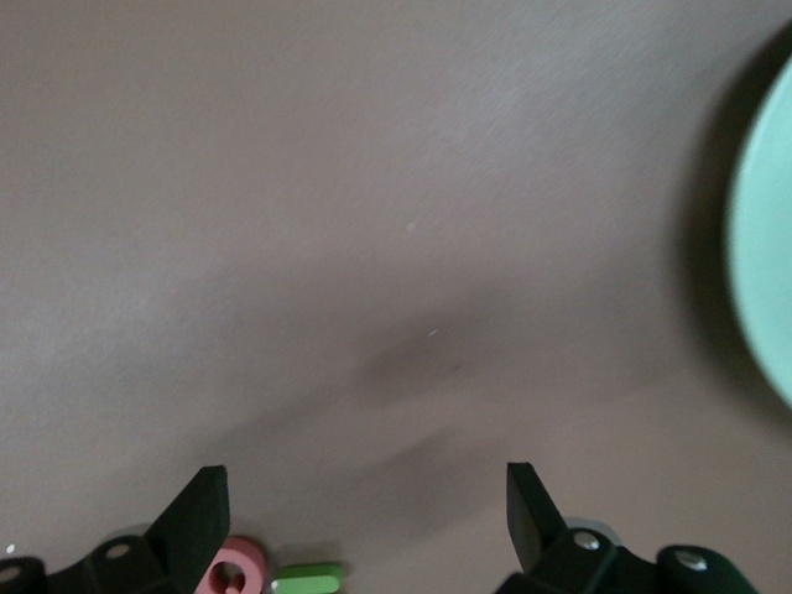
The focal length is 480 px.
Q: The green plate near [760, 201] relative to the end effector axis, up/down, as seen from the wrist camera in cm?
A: up: 9.5
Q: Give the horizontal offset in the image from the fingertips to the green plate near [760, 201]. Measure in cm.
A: right: 15.1
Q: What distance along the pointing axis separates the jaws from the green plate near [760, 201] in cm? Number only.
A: 2.9
